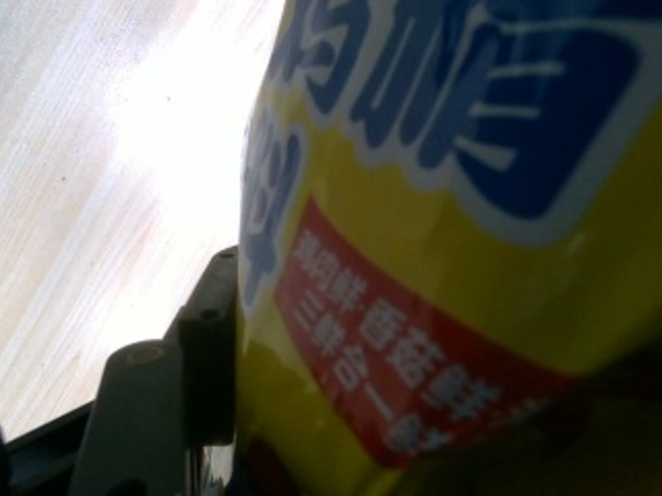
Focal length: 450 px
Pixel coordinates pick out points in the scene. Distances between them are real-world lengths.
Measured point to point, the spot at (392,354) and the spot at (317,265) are 0.6 inches apart.
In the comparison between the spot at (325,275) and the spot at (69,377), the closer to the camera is the spot at (325,275).
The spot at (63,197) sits 7.0 inches from the camera.
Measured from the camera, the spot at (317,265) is 2.4 inches away.
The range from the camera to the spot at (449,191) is 1.9 inches.
